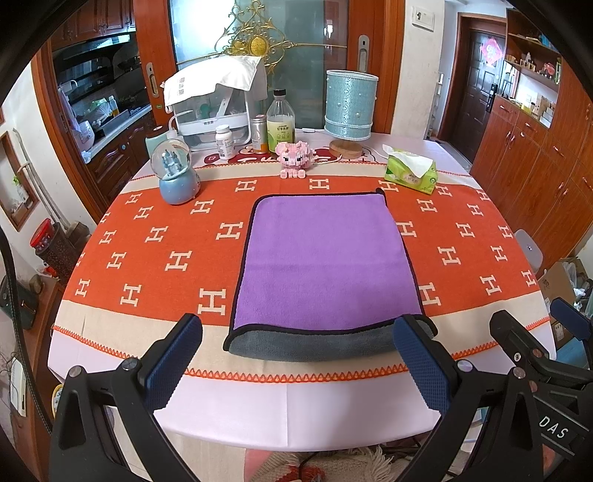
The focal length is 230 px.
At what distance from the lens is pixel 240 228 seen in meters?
0.432

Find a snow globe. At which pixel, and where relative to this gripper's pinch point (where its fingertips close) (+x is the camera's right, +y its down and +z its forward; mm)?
(176, 176), offset (-264, -201, 310)

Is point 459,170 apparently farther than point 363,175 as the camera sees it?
Yes

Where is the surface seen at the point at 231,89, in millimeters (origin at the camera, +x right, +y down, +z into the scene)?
(-184, -466, 516)

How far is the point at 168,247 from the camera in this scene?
40.7 centimetres

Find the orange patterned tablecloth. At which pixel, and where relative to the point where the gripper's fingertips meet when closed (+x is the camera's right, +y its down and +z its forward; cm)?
(148, 245), offset (-31.1, -4.8, 28.2)

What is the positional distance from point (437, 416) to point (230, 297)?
36.5 cm

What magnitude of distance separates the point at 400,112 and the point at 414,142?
12.8 cm

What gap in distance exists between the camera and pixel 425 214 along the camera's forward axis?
0.452 meters

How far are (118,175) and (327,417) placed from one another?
183.6 cm

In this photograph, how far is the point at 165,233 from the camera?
1.418 feet

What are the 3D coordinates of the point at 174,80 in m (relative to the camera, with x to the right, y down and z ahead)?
(-0.366, -0.517, 0.470)

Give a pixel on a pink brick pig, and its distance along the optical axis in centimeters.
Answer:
[295,157], 50.0 centimeters

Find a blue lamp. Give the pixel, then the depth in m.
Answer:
(350, 107), 0.475 m

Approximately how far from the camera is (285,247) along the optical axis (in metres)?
0.394

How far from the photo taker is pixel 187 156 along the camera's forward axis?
1.443 feet

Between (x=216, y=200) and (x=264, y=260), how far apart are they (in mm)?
215

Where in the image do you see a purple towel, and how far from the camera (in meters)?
[322,260], 0.377 meters

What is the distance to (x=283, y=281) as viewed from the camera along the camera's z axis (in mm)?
353

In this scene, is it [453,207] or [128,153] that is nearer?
[453,207]

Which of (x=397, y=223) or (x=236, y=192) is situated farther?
(x=236, y=192)

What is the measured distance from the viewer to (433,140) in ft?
8.292

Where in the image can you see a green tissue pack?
(409,172)
